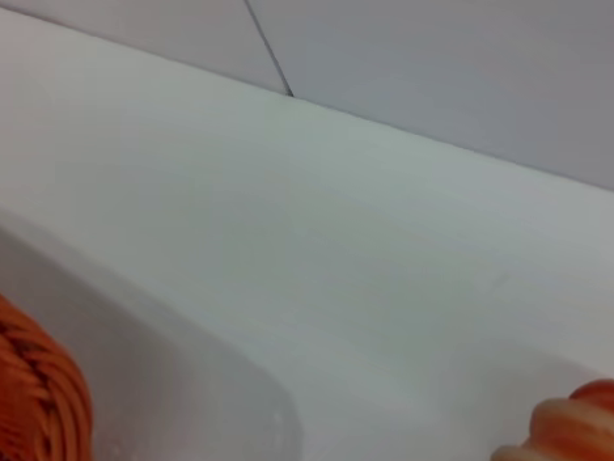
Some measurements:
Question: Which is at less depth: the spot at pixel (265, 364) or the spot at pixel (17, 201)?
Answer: The spot at pixel (265, 364).

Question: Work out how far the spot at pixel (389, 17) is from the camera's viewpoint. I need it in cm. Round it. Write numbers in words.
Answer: Thirty centimetres.

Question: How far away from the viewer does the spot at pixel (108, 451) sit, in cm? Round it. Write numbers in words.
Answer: Thirty centimetres.

